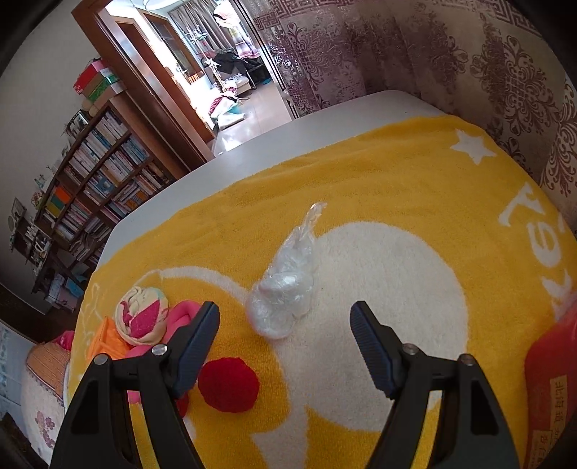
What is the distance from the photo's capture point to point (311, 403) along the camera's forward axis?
113 millimetres

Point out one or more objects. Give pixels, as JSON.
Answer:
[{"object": "clear plastic bag", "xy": [285, 292]}]

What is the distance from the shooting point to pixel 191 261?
239 mm

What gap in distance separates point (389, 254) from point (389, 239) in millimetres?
14

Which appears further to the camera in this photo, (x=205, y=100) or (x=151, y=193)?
(x=205, y=100)

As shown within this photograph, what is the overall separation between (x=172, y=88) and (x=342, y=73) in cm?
235.4

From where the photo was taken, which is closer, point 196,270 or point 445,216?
point 445,216

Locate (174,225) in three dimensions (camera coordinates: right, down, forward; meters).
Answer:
(-0.163, -0.031, 0.302)

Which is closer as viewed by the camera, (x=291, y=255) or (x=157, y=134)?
(x=291, y=255)

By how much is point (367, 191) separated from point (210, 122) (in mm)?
2976

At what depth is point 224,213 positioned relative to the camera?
26.3cm

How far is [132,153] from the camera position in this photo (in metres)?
1.142

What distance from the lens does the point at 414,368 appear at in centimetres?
6.0

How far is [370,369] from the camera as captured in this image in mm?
81

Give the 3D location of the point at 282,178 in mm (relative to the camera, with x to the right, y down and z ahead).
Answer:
(-1, -79, 252)

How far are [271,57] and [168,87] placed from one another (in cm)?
159.4

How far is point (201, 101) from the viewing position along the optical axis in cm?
251.2

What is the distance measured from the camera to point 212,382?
0.110m
